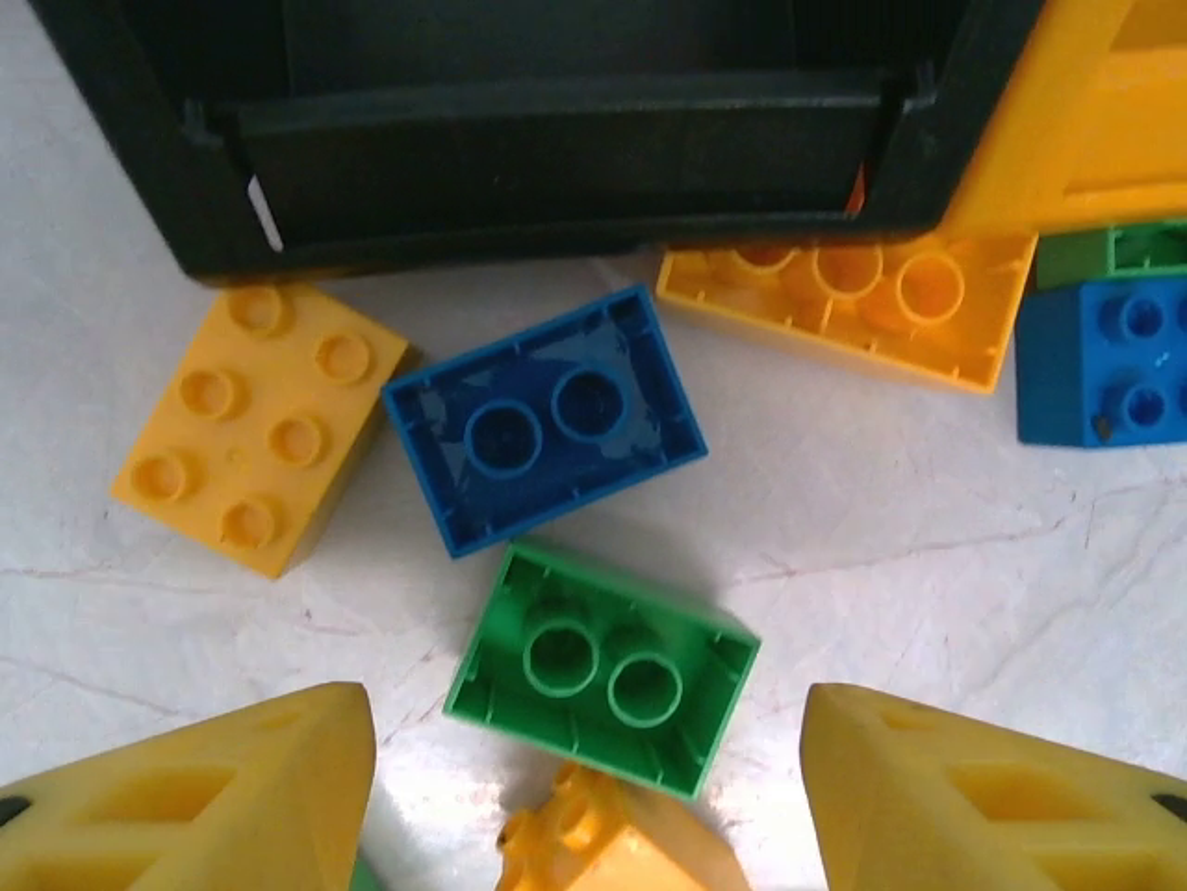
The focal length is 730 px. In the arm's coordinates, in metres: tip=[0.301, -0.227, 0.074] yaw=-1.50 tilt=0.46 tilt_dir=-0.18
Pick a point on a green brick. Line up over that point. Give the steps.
Green brick: at (596, 663)
Spot straight below the gripper: (562, 644)
Offset right in the image: about 0.006 m
Offset up in the image: about -0.002 m
Image right, in the arm's axes = (cos(yaw), sin(yaw)) = (cos(-1.50), sin(-1.50)) = (0.071, -0.997)
Image up, in the arm's axes = (-sin(yaw), cos(yaw)) = (0.997, 0.071)
Move = offset right * image right + offset up * image up = 0.006 * (0.071, -0.997) + (-0.002) * (0.997, 0.071) = (-0.002, -0.006) m
New position = tip + move = (0.301, -0.227) + (-0.002, -0.006) = (0.299, -0.233) m
Distance to move = sqrt((-0.002)^2 + (-0.006)^2) = 0.006 m
Lined up already (within 0.02 m)? 0.006 < 0.02, so yes
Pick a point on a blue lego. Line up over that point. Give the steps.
Blue lego: at (559, 416)
Spot straight below the gripper: (562, 644)
Offset right in the image: about 0.000 m
Offset up in the image: about 0.040 m
Image right, in the arm's axes = (cos(yaw), sin(yaw)) = (cos(-1.50), sin(-1.50)) = (0.071, -0.997)
Image up, in the arm's axes = (-sin(yaw), cos(yaw)) = (0.997, 0.071)
Move = offset right * image right + offset up * image up = 0.000 * (0.071, -0.997) + 0.040 * (0.997, 0.071) = (0.040, 0.003) m
New position = tip + move = (0.301, -0.227) + (0.040, 0.003) = (0.341, -0.224) m
Distance to move = sqrt(0.040^2 + 0.003^2) = 0.040 m
Lined up already (within 0.02 m)? 0.040 >= 0.02, so no
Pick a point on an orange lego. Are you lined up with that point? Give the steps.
Orange lego: at (253, 440)
Spot straight below the gripper: (562, 644)
Offset right in the image: about -0.052 m
Offset up in the image: about 0.037 m
Image right, in the arm's axes = (cos(yaw), sin(yaw)) = (cos(-1.50), sin(-1.50)) = (0.071, -0.997)
Image up, in the arm's axes = (-sin(yaw), cos(yaw)) = (0.997, 0.071)
Move = offset right * image right + offset up * image up = -0.052 * (0.071, -0.997) + 0.037 * (0.997, 0.071) = (0.033, 0.054) m
New position = tip + move = (0.301, -0.227) + (0.033, 0.054) = (0.334, -0.173) m
Distance to move = sqrt(0.033^2 + 0.054^2) = 0.063 m
Lined up (within 0.02 m)? 0.063 >= 0.02, so no
